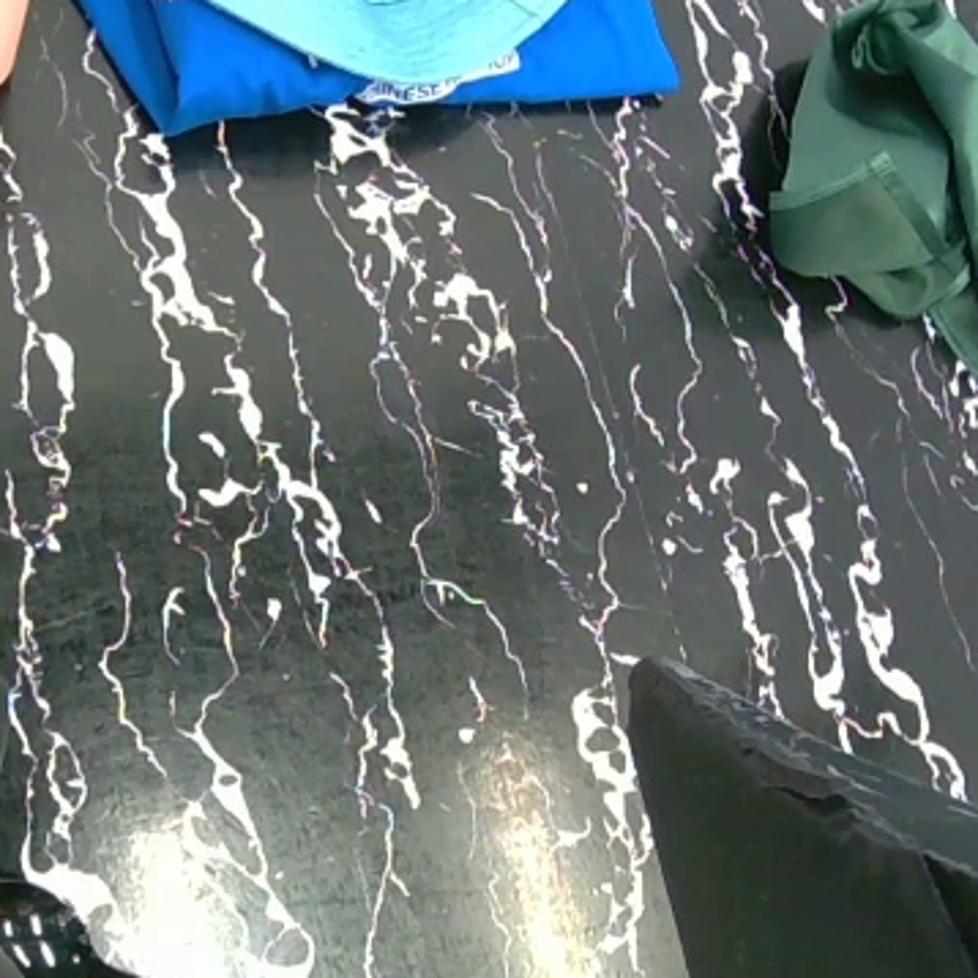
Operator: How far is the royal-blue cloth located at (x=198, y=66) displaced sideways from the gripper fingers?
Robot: 5.5 cm to the left
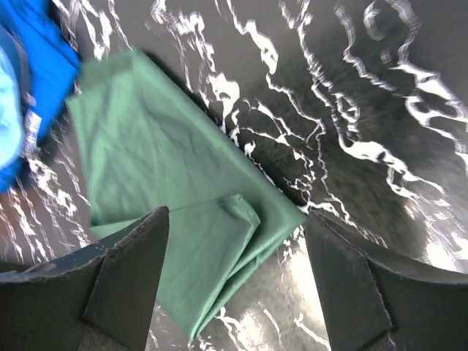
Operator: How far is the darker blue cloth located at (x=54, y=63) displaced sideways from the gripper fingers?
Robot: 23.4 cm to the left
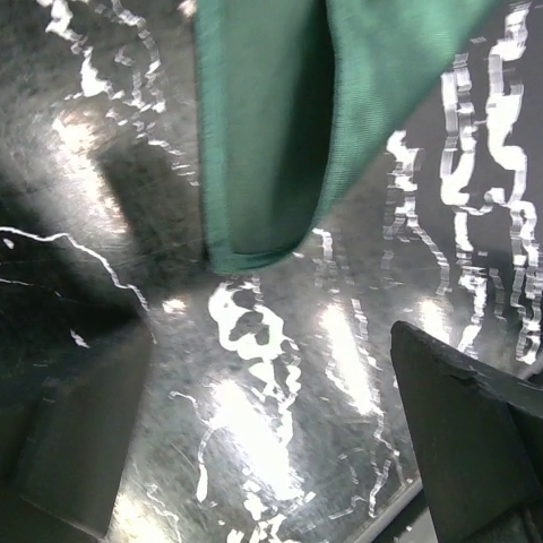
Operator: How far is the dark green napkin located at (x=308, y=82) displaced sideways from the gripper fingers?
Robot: 1.2 cm to the right
